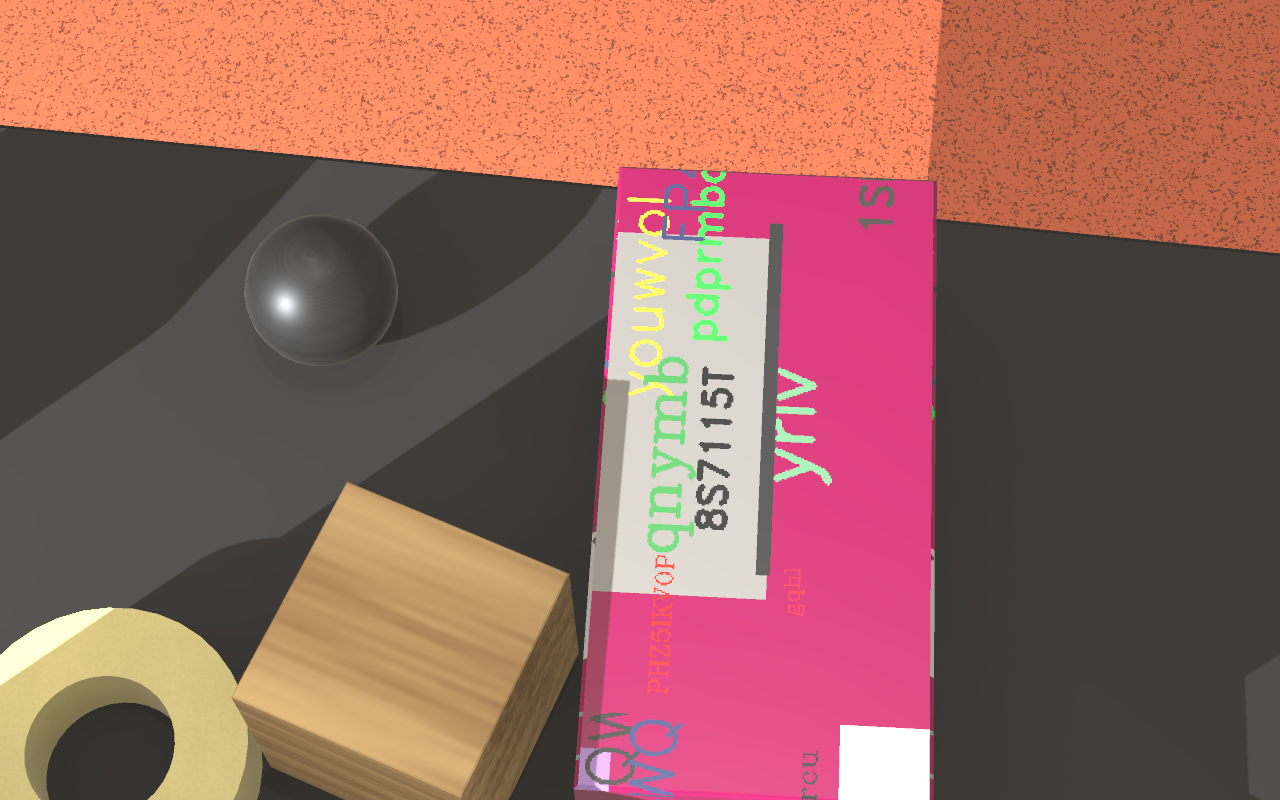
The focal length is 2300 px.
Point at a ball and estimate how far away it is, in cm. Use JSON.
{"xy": [321, 290], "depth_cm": 51.9}
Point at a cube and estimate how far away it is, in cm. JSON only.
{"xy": [409, 659], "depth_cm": 46.3}
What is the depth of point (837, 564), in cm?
44.5
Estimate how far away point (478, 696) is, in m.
0.460
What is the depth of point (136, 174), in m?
0.571
